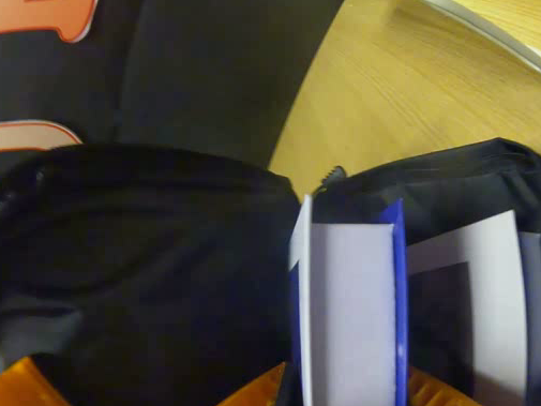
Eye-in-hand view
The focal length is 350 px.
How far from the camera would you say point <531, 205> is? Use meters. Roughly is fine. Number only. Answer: 0.13
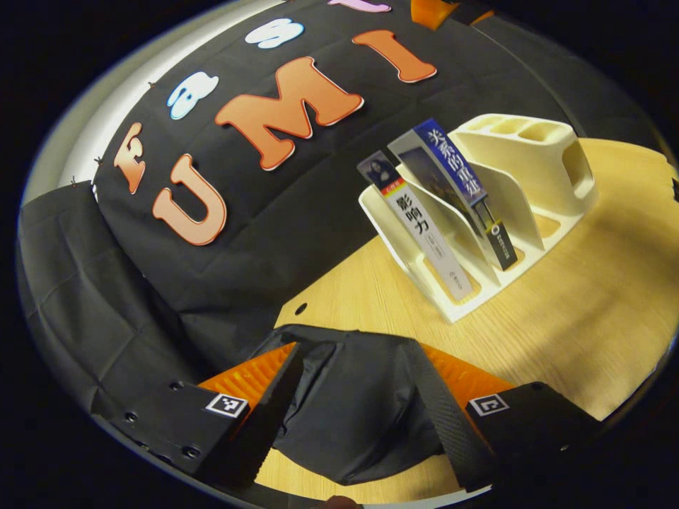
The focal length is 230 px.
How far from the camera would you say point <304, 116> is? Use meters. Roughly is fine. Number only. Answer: 0.52
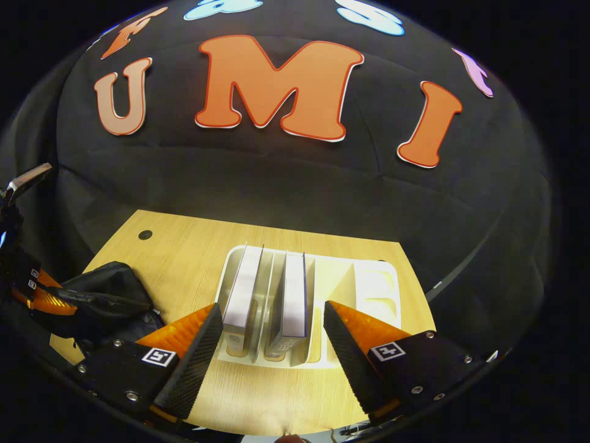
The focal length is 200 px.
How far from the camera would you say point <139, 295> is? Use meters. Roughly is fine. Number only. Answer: 0.32
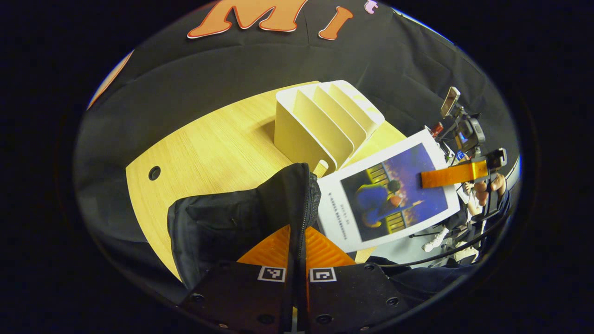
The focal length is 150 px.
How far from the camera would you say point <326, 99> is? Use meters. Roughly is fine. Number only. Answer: 0.39
